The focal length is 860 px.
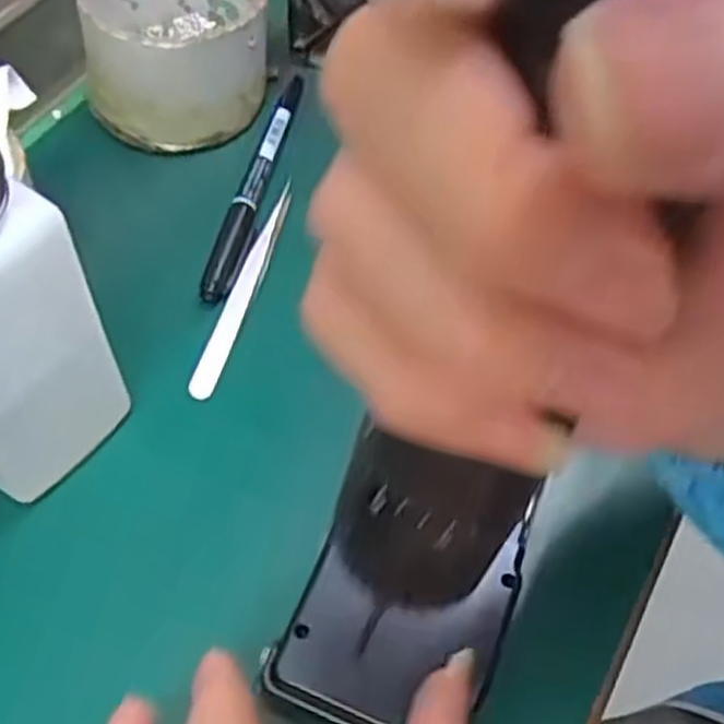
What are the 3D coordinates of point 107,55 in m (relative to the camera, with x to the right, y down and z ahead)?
(-0.106, -0.127, 0.350)

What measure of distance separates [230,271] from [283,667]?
15.9cm

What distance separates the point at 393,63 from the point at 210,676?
0.151 metres

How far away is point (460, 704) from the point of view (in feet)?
0.693

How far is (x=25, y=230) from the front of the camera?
220 mm

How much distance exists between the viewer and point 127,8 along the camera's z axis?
0.400 meters

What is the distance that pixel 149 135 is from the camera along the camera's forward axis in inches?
14.85

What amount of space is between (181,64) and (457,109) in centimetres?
27.1

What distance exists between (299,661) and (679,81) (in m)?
0.198

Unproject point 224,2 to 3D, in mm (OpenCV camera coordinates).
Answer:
(-66, -170, 406)

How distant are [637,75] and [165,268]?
28.8 cm

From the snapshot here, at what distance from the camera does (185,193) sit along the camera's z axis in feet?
1.212

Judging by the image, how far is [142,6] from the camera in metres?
0.402

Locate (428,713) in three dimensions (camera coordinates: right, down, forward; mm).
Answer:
(16, 86, 210)

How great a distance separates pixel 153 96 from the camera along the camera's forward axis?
1.176ft

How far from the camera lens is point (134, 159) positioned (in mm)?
383

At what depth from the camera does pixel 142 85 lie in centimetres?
35.5

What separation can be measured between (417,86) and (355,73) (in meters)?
0.010
